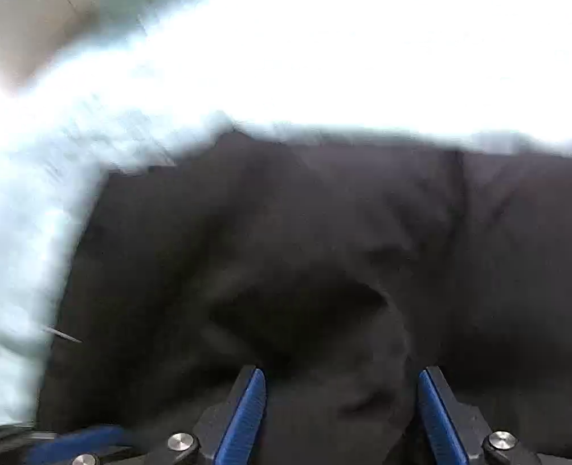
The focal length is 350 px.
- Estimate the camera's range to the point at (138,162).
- 30.5 centimeters
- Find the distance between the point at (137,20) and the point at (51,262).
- 63.0 centimeters
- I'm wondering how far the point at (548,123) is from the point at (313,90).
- 18.8 centimeters
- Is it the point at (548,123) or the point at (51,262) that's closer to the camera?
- the point at (548,123)
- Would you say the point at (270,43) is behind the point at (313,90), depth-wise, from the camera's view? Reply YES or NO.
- YES
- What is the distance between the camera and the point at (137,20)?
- 64.3 centimeters
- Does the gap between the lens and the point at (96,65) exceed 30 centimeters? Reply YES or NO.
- YES
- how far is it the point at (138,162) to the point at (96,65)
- 45.2 centimeters
